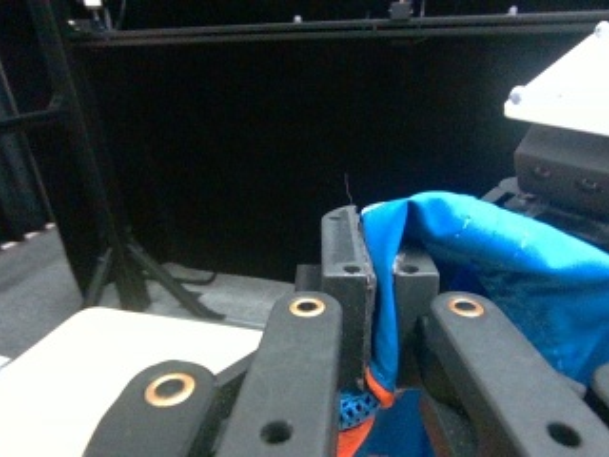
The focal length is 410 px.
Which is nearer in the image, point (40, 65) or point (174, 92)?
point (40, 65)

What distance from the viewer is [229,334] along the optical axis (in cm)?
56.7

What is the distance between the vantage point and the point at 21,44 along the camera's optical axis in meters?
1.25

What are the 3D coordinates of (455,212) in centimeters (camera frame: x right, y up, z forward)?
(3.3, 0.3, 8.8)

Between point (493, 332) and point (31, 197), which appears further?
point (31, 197)

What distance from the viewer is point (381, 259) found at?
87 millimetres

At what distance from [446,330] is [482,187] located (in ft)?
4.24

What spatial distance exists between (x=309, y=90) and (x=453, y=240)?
1295mm

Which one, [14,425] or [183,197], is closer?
[14,425]

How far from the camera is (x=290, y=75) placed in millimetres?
1307

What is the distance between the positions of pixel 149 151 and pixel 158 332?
1187 mm

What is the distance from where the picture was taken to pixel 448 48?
1.10 metres

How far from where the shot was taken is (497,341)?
63 millimetres

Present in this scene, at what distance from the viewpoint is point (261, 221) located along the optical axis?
5.259ft

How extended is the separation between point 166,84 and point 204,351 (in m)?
1.20

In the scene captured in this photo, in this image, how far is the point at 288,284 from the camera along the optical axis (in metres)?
1.81

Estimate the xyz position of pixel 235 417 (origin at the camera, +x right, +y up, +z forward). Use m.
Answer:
(-0.008, -0.023, 0.051)
